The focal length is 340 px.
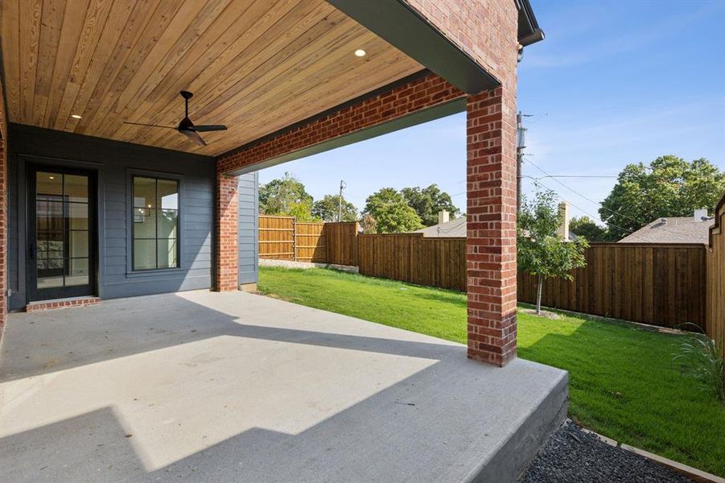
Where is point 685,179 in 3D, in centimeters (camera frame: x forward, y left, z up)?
(2230, -2140, 414)

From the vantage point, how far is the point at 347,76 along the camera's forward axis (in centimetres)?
349

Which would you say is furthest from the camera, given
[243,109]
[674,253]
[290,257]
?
[290,257]

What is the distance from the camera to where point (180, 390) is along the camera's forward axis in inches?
96.9

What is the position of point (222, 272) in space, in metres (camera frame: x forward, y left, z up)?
(6.79, 2.83, -0.63)

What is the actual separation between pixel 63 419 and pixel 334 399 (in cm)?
166

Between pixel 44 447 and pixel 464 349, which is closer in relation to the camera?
pixel 44 447

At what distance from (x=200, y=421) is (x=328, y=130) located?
3.63 meters

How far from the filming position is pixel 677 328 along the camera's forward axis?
5.84 metres

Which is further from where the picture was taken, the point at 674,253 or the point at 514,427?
the point at 674,253

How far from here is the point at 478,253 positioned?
2984 millimetres

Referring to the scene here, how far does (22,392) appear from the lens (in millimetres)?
2420

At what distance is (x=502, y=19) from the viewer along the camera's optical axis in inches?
117

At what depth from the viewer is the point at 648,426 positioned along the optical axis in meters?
2.55

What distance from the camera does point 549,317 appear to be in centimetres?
648

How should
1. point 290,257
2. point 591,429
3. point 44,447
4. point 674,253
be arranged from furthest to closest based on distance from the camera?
point 290,257
point 674,253
point 591,429
point 44,447

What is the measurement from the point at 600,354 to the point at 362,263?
8.65 metres

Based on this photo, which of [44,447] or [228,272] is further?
[228,272]

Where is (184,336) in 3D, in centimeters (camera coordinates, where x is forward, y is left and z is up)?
(381, 201, -107)

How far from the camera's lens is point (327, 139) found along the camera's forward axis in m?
4.56

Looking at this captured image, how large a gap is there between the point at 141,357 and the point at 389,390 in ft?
7.73

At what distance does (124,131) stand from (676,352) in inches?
340

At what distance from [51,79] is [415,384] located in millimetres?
4637
